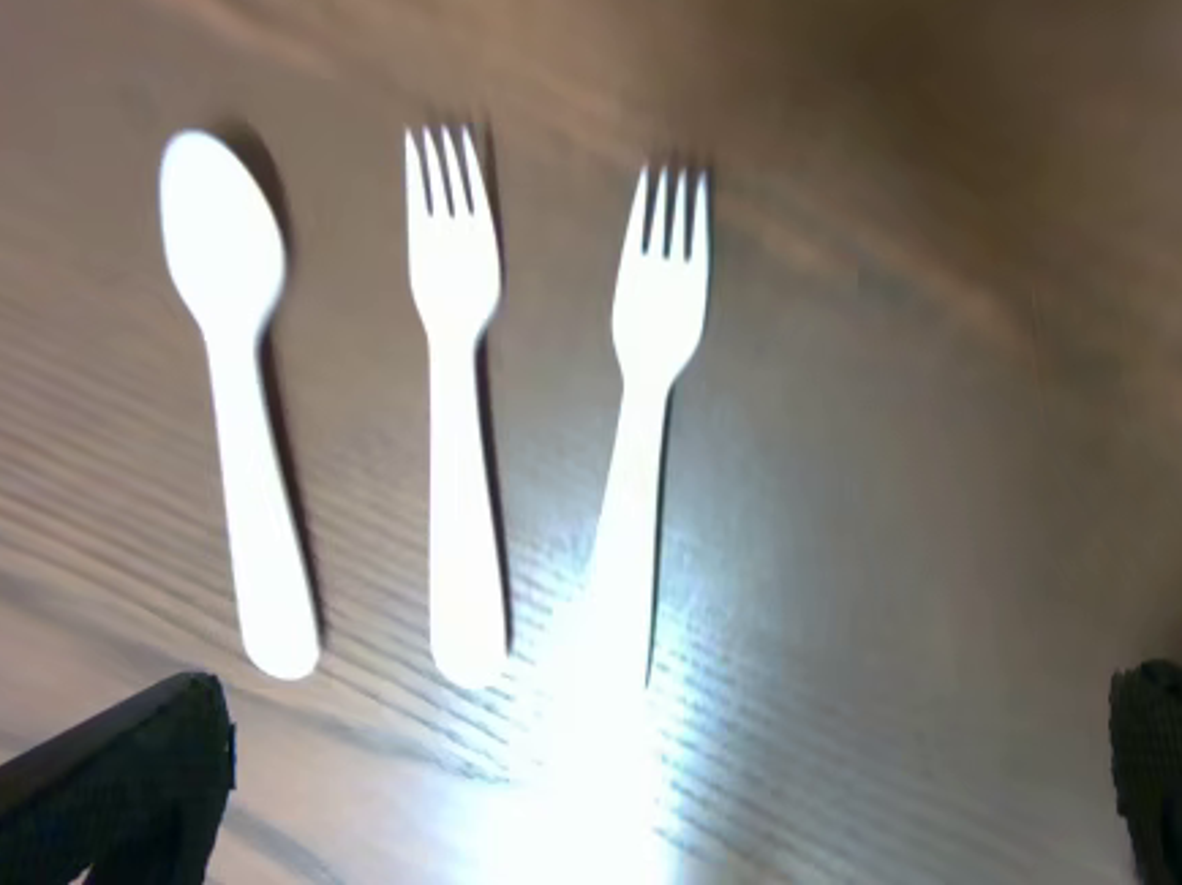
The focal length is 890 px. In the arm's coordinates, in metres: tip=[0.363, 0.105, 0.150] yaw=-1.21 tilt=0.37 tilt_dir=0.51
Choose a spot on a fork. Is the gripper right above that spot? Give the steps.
Fork: at (450, 221)
Going straight down, the gripper lands at: (719, 465)
Gap right in the picture ≈ -0.077 m
Gap up in the picture ≈ 0.070 m
Picture right, in the arm's axes = (cos(yaw), sin(yaw)) = (cos(-1.21), sin(-1.21)) = (0.353, -0.936)
Picture up, in the arm's axes = (-sin(yaw), cos(yaw)) = (0.936, 0.353)
Move = gap right · picture right + gap up · picture up = -0.077 · (0.353, -0.936) + 0.070 · (0.936, 0.353) = (0.038, 0.097) m
New position = tip + move = (0.363, 0.105) + (0.038, 0.097) = (0.401, 0.202) m
Distance to move = √(0.038² + 0.097²) = 0.104 m
Lined up (within 0.02 m)? 0.104 ≥ 0.02, so no
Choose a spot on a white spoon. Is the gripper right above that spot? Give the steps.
White spoon: at (221, 227)
Going straight down, the gripper lands at: (719, 465)
Gap right in the picture ≈ -0.145 m
Gap up in the picture ≈ 0.067 m
Picture right, in the arm's axes = (cos(yaw), sin(yaw)) = (cos(-1.21), sin(-1.21)) = (0.353, -0.936)
Picture up, in the arm's axes = (-sin(yaw), cos(yaw)) = (0.936, 0.353)
Move = gap right · picture right + gap up · picture up = -0.145 · (0.353, -0.936) + 0.067 · (0.936, 0.353) = (0.012, 0.159) m
New position = tip + move = (0.363, 0.105) + (0.012, 0.159) = (0.375, 0.264) m
Distance to move = √(0.012² + 0.159²) = 0.159 m
Lined up (within 0.02 m)? 0.159 ≥ 0.02, so no
